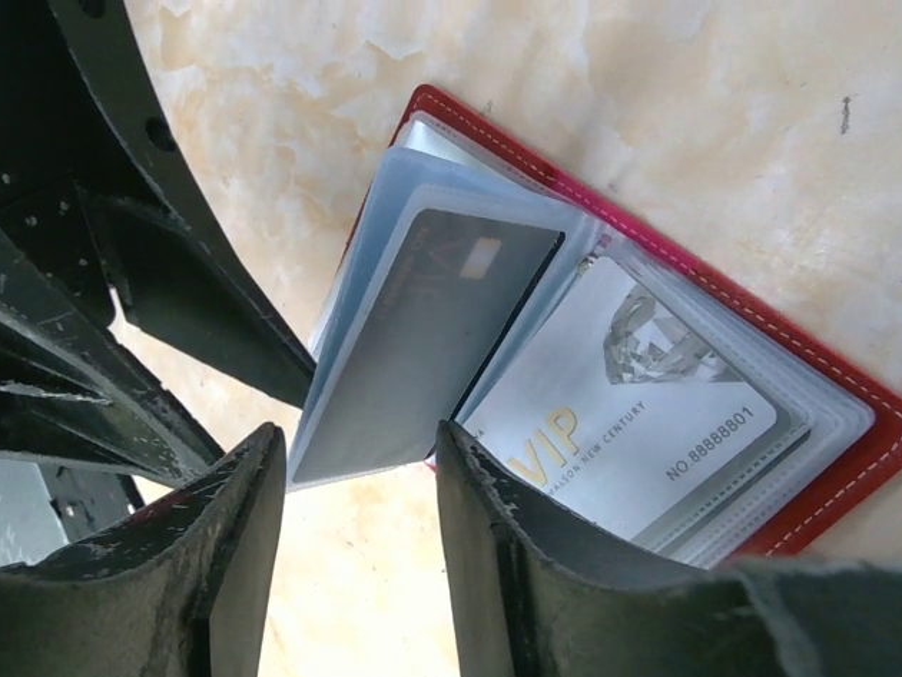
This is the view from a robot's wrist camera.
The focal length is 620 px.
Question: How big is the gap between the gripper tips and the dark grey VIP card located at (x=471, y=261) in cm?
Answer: 4.9cm.

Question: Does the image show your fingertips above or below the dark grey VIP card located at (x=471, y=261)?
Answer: Below.

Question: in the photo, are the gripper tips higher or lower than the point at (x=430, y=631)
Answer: Higher.

